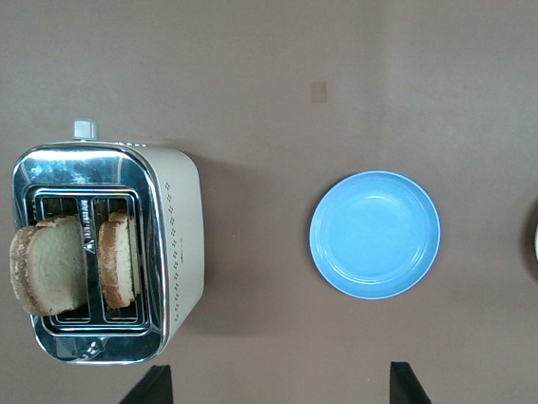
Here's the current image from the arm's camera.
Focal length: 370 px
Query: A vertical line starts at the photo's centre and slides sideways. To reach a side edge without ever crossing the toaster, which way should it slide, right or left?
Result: right
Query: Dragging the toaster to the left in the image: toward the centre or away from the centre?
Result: away from the centre
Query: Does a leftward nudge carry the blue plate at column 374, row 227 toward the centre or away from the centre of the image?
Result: toward the centre
